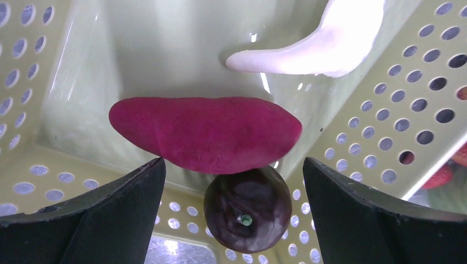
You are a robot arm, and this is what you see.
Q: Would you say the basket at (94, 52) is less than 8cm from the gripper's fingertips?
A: nope
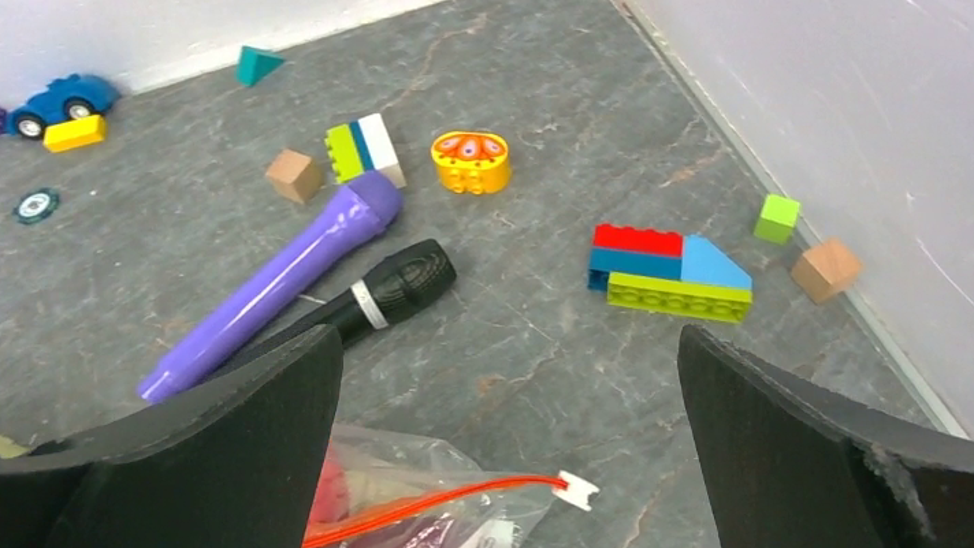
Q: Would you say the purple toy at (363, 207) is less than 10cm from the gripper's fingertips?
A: nope
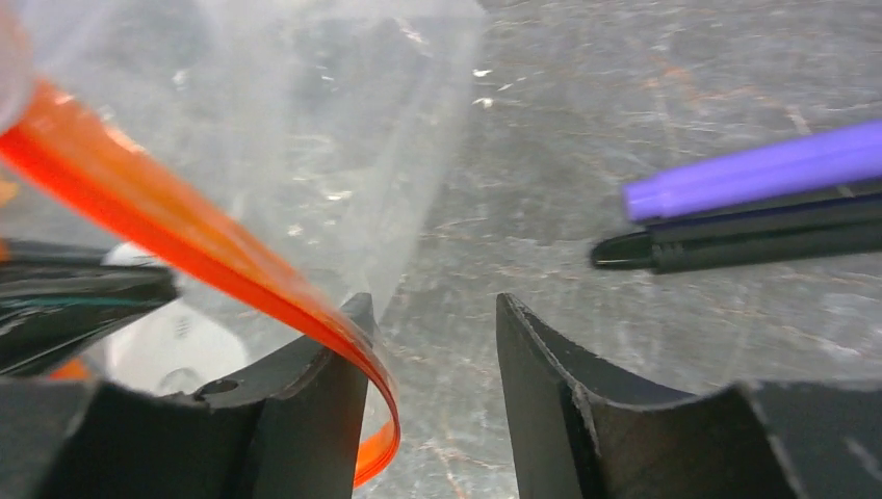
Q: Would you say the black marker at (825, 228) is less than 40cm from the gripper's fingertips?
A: yep
